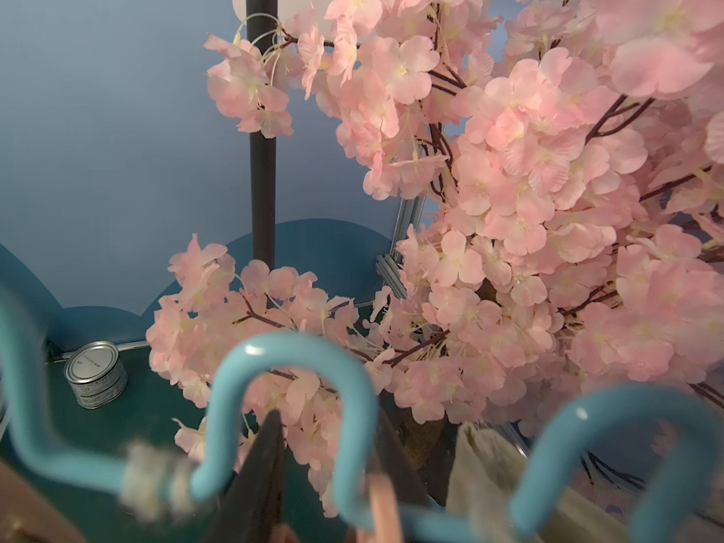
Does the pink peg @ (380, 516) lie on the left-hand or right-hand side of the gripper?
right

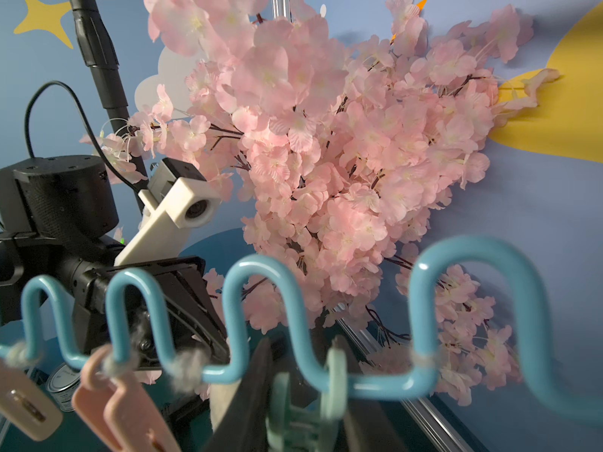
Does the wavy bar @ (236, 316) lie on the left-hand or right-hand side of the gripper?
left

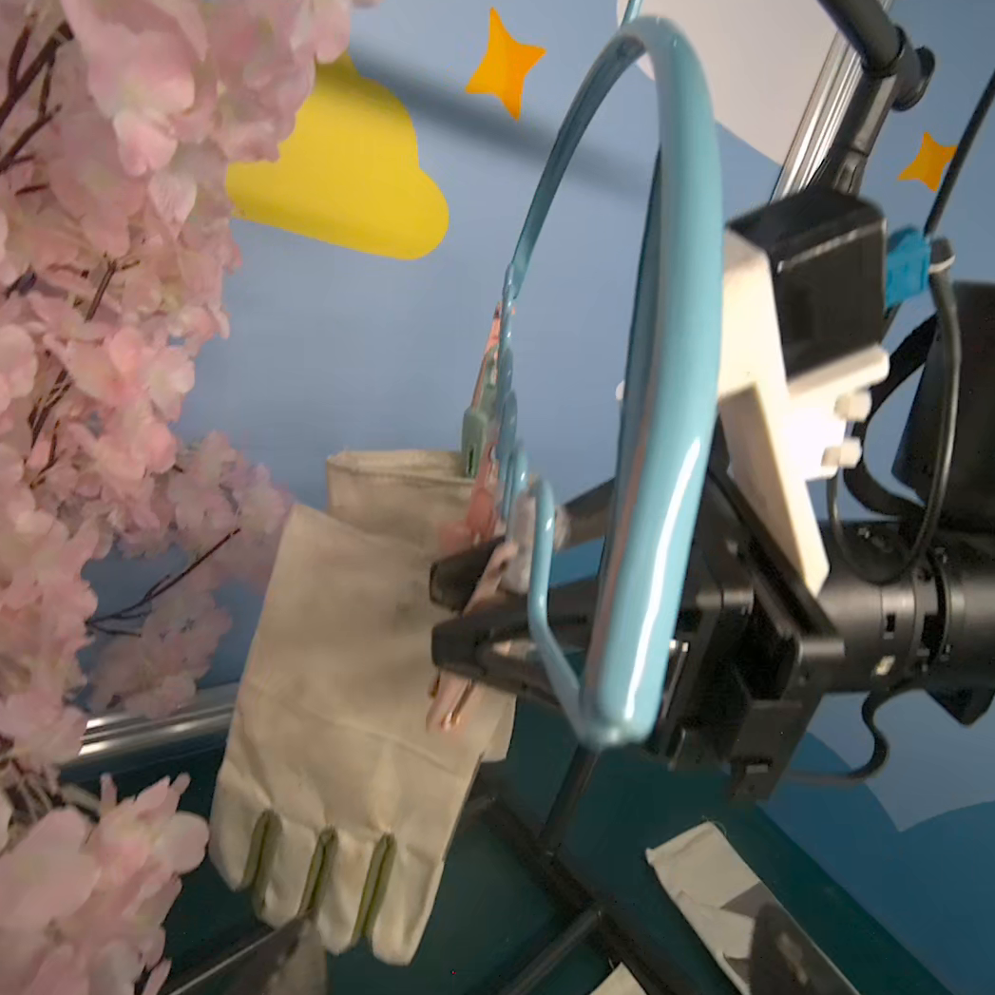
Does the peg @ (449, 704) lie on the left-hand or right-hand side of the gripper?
left

